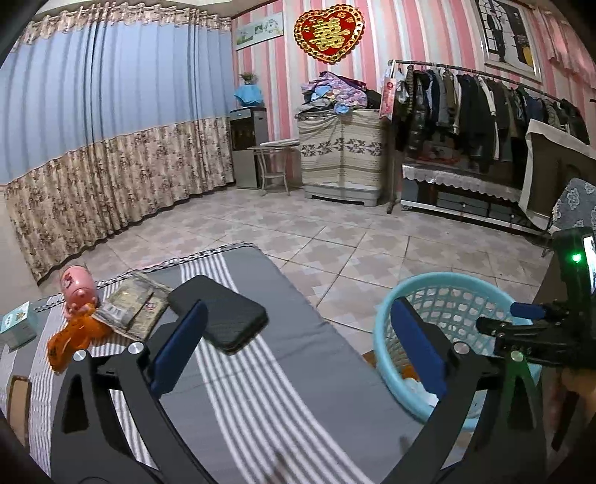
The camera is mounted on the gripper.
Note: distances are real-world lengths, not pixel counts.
**Question:** The spot at pixel column 354, row 291 and the spot at pixel column 195, row 293: distance? Round it. Tell me briefly.
**Answer:** About 84 cm apart.

**Question:** For the log: distance between the spot at pixel column 239, row 330 and the spot at pixel column 226, row 266? Round it. Tell me briefly.
**Answer:** The distance is about 17 cm.

**Question:** Please report the distance between the lens and the spot at pixel column 354, row 291. Round it. Tell me briefly.
**Answer:** Somewhere near 102 cm.

**Question:** The spot at pixel column 256, row 159 further away than the spot at pixel column 195, row 293? Return a boolean.
**Answer:** True

**Question:** Give me the depth of the spot at pixel column 456, row 222. Round it. Answer in a sentence.
**Answer:** The spot at pixel column 456, row 222 sits about 160 cm away.

**Question:** Distance of the spot at pixel column 186, row 66 from the lens? Round it. Tell me briefly.
**Answer:** I'd say 188 cm.

**Question:** What's the depth of the spot at pixel column 239, row 330 in this frame? Round it. Tell me briefly.
**Answer:** The depth is 25 cm.

**Question:** Find the depth of the spot at pixel column 226, row 266. Round it. Tell me briefly.
**Answer:** About 40 cm from the camera.

